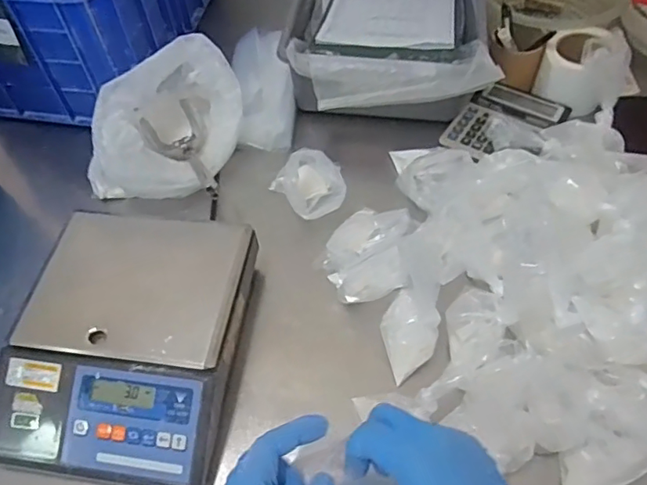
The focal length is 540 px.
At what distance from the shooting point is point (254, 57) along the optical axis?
957 millimetres

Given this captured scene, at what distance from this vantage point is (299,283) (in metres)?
0.736

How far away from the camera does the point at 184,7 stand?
1032 mm

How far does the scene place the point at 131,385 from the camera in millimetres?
570

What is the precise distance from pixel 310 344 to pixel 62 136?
60.2 centimetres

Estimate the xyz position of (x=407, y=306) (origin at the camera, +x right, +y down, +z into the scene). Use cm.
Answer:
(9.9, 7.6, 63.9)

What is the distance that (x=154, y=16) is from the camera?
0.925 m

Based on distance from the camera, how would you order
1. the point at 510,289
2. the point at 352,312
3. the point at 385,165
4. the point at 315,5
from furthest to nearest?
1. the point at 315,5
2. the point at 385,165
3. the point at 352,312
4. the point at 510,289

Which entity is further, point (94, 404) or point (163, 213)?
point (163, 213)

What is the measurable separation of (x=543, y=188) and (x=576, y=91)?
0.295 metres

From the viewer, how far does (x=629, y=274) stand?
24.60 inches

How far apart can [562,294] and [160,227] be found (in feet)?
1.598

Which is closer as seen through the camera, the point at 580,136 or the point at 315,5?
the point at 580,136

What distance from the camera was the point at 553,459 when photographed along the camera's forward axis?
575 mm

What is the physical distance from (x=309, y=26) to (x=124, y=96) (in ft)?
1.184

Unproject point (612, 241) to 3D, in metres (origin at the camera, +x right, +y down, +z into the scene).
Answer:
(0.327, 0.000, 0.629)

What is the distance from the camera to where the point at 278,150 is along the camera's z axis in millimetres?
859

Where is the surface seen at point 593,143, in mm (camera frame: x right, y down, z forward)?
(384, -140, 799)

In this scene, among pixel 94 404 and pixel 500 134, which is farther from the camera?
pixel 500 134

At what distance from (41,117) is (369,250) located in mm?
638

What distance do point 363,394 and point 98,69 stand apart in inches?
24.62

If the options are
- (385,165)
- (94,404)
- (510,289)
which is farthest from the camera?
(385,165)

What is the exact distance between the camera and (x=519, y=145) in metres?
0.831
